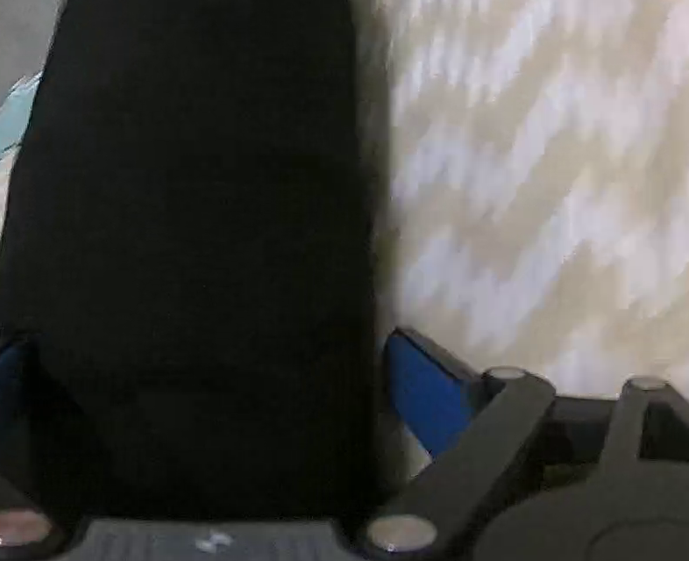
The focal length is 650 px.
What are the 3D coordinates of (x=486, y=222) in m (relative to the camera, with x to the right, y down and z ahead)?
(0.031, -0.012, 0.137)

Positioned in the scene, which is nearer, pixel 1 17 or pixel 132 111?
pixel 132 111

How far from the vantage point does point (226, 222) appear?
128 mm

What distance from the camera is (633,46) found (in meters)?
0.119

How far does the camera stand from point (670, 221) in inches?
4.04

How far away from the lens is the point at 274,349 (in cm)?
12.1

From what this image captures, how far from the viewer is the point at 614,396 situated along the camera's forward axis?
0.099 metres

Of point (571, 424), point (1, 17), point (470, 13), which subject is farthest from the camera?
point (1, 17)

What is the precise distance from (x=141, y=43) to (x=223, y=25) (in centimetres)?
2.0

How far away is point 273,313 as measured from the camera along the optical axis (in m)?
0.123

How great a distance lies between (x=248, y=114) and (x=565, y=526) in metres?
0.106

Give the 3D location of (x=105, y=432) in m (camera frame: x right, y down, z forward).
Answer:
(-0.043, 0.029, 0.115)

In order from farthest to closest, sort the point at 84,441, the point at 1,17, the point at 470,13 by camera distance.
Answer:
the point at 1,17 > the point at 470,13 > the point at 84,441

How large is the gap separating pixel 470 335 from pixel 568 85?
0.056 metres

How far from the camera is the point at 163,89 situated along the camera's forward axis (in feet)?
0.443

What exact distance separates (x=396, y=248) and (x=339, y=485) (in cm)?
6.0

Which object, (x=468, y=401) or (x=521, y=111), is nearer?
(x=468, y=401)

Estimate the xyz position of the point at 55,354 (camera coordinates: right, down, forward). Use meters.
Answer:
(-0.055, 0.016, 0.118)

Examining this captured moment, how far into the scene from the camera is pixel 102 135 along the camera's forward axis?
13.2 centimetres

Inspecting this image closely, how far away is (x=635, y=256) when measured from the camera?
0.106 metres

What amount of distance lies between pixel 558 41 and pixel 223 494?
0.384 feet

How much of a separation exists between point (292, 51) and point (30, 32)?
22.56 inches

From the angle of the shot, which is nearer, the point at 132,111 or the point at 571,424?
the point at 571,424
